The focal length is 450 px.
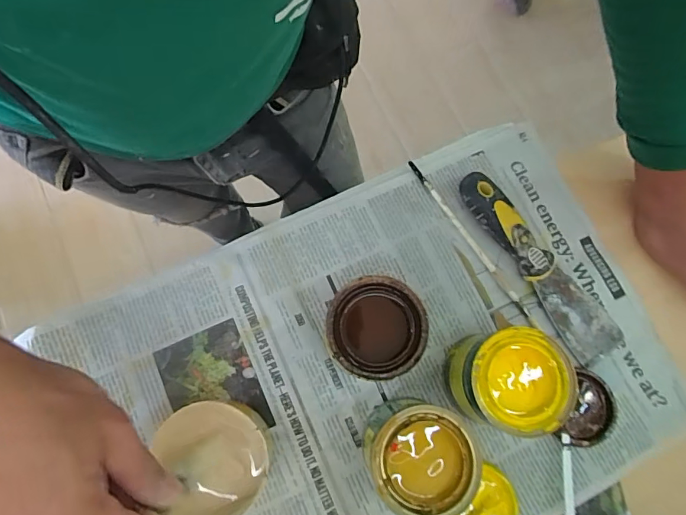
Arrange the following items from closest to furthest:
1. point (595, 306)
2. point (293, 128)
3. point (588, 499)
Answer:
point (588, 499) → point (595, 306) → point (293, 128)

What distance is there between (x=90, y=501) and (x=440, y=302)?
28.3 cm

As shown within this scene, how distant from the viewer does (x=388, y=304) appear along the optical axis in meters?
0.324

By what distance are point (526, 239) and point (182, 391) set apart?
12.48 inches

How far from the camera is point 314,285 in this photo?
39.3 centimetres

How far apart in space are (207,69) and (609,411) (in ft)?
1.298

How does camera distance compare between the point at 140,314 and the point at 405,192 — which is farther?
the point at 405,192

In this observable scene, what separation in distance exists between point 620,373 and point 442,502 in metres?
0.204

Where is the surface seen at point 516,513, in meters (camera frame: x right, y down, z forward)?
(0.133, 0.196, 0.342)

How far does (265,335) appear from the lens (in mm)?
380

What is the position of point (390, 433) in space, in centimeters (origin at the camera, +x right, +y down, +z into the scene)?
(3.2, 11.8, 30.1)

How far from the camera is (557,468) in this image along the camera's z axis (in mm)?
354

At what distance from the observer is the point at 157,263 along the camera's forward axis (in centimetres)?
122.7

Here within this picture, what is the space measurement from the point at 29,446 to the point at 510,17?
5.523ft

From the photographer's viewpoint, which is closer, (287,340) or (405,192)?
(287,340)

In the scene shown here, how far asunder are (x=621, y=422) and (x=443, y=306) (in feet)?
0.557

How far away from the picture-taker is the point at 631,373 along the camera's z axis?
1.246 feet

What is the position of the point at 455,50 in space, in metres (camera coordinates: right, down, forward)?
(0.366, -0.677, 1.459)

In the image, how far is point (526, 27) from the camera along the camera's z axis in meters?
1.478

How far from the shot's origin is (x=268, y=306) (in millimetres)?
383

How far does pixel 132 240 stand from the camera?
123.4 cm

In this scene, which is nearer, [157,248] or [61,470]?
[61,470]

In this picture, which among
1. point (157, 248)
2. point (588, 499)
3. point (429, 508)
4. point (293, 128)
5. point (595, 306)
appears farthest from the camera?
point (157, 248)
